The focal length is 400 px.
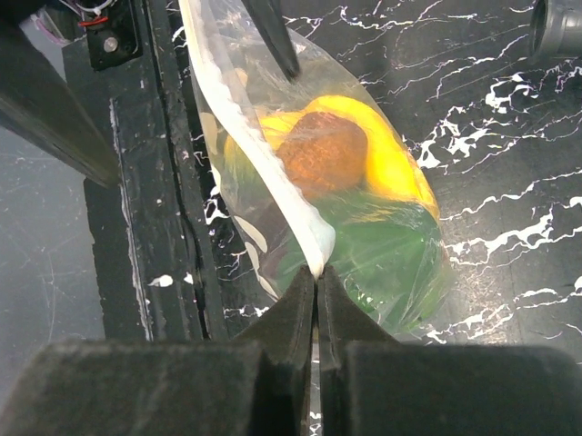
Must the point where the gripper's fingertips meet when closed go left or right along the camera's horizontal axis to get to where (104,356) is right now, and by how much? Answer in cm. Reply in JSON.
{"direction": "left", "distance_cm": 2.6}

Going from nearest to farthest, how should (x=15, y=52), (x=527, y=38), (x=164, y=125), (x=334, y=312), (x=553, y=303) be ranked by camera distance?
(x=334, y=312)
(x=15, y=52)
(x=553, y=303)
(x=527, y=38)
(x=164, y=125)

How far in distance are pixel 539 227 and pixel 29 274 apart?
571mm

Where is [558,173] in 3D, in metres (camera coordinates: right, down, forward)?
(0.240, -0.040, 0.334)

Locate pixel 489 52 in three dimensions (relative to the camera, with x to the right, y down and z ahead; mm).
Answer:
(193, -161, 367)

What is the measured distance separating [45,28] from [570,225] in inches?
26.34

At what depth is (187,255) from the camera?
0.445 m

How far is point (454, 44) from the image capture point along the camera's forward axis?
37.9 cm

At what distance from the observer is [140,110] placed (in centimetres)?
48.9

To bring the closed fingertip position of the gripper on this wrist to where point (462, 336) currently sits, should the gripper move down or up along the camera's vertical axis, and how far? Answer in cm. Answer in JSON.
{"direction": "down", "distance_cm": 8.6}

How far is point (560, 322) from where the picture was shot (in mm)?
318

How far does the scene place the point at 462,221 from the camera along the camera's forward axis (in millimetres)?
355

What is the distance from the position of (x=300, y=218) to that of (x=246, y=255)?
0.288m

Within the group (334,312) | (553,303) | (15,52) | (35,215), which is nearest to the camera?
(334,312)

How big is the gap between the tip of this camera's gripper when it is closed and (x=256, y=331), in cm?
6.4

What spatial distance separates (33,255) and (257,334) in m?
0.524

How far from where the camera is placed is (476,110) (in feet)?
1.194

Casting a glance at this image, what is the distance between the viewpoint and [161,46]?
19.55 inches

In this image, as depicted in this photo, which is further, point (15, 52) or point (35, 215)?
point (35, 215)

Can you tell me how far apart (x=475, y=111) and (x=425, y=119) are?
0.154ft

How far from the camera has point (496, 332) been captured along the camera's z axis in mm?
333

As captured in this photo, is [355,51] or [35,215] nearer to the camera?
[355,51]

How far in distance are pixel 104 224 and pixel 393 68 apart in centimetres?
37.0

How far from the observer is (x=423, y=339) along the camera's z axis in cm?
35.2

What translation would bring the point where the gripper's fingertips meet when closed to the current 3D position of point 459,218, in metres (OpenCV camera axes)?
(0.147, -0.020, 0.207)

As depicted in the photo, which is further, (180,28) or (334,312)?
(180,28)

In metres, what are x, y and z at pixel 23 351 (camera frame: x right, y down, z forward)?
(-0.319, 0.159, 0.491)
